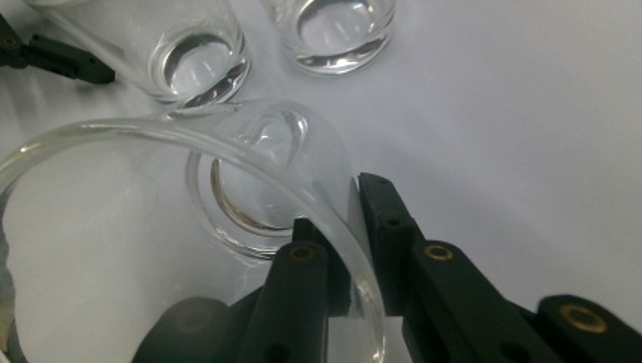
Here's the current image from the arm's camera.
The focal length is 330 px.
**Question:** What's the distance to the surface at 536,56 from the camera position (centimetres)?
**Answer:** 16.4 centimetres or so.

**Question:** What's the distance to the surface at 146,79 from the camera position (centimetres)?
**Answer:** 21.0 centimetres or so.

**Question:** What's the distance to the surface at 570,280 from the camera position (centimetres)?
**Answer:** 12.8 centimetres or so.

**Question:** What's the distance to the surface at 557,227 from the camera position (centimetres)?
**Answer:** 13.6 centimetres or so.

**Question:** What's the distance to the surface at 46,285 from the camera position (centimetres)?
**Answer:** 16.1 centimetres or so.

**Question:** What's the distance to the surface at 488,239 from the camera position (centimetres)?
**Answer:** 13.9 centimetres or so.

